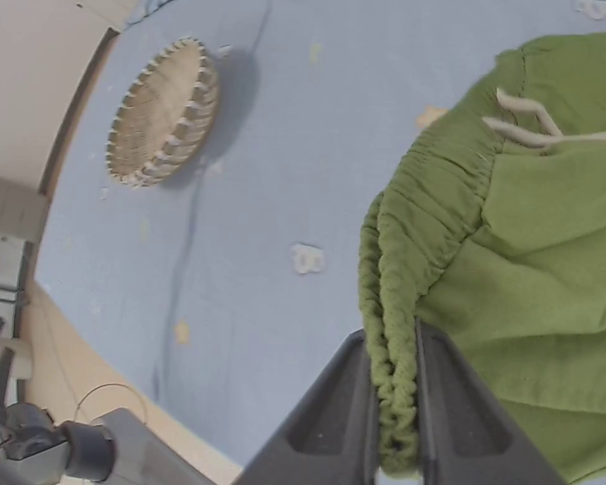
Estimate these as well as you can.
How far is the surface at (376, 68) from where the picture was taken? Depth: 34.9 centimetres.
